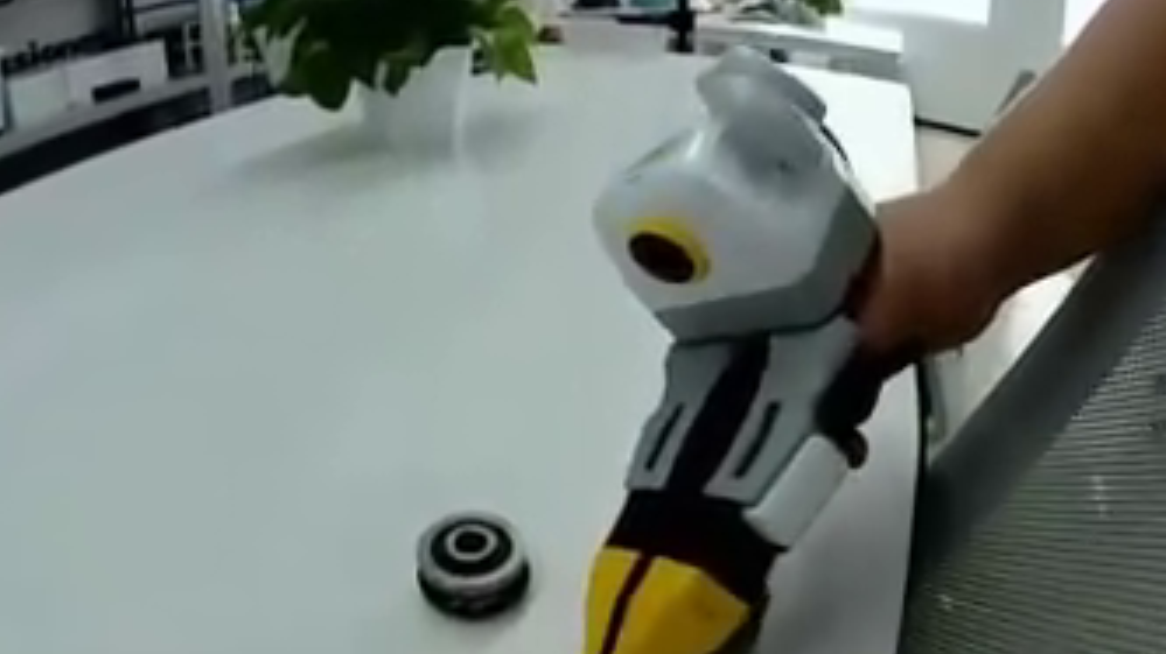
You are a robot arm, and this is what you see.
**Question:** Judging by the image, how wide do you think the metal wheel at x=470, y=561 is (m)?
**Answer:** 0.043 m.

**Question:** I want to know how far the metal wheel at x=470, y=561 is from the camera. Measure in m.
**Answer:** 0.267 m.

